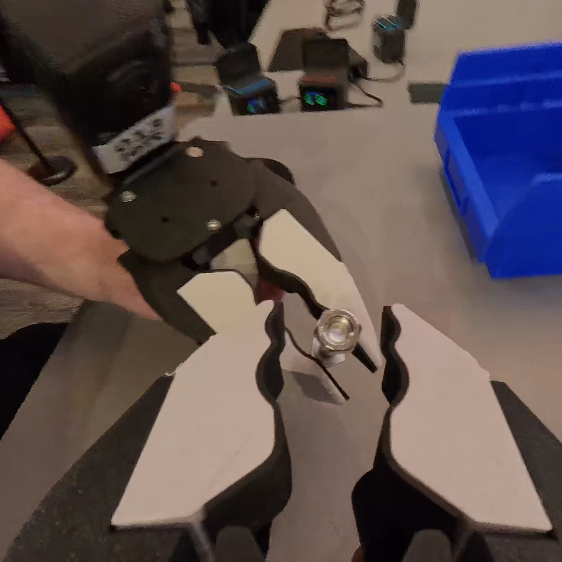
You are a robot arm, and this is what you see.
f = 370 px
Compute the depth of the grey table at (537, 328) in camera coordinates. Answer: about 262 millimeters
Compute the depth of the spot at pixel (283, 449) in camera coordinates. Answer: about 71 millimeters
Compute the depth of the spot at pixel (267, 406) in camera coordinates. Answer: about 80 millimeters
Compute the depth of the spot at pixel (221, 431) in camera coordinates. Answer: about 75 millimeters
